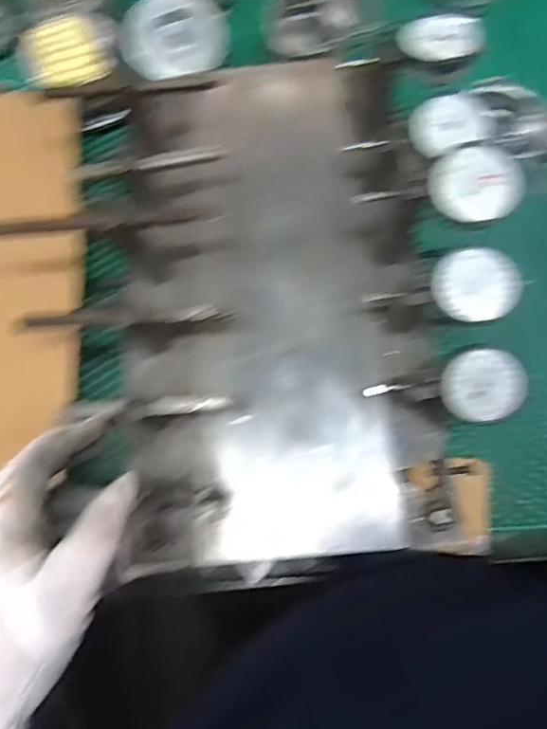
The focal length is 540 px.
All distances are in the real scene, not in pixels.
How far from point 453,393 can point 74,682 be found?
1.284 feet

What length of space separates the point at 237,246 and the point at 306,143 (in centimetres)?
10.6

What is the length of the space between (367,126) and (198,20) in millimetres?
248

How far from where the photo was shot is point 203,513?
1.328 feet

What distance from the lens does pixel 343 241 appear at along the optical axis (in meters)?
0.447

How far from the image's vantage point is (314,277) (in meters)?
0.450

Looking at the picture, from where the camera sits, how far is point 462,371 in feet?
1.219

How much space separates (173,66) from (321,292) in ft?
1.022

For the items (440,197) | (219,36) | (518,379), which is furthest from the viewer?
(219,36)

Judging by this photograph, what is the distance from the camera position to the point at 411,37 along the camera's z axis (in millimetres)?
378

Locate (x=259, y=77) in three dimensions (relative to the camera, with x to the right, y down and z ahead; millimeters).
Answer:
(-12, -249, 455)

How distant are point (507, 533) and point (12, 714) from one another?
0.437 meters

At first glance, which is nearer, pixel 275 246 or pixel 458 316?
pixel 458 316

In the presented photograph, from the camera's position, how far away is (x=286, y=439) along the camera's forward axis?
1.414ft

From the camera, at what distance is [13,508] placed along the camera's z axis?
10.18 inches

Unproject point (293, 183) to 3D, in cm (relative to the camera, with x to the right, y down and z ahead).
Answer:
(1.7, -15.7, 45.9)

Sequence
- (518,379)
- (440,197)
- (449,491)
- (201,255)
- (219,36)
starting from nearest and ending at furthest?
(440,197)
(518,379)
(449,491)
(201,255)
(219,36)

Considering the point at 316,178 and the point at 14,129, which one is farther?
the point at 14,129

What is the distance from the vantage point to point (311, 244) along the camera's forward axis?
45.6 cm

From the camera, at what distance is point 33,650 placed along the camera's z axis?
23.3cm

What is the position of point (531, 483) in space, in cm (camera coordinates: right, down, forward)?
(25.0, 11.4, 53.6)

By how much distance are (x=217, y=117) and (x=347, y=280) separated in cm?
18.7
